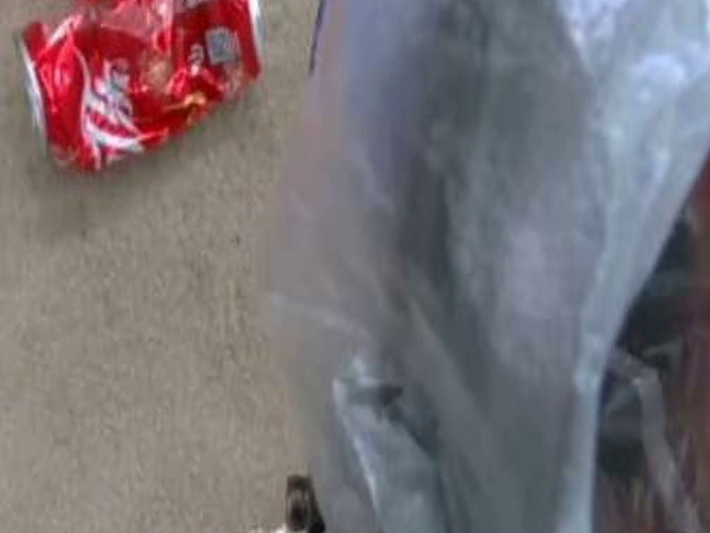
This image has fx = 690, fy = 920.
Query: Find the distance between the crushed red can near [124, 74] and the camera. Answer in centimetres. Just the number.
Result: 37.6
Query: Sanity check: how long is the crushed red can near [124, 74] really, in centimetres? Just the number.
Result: 13.1
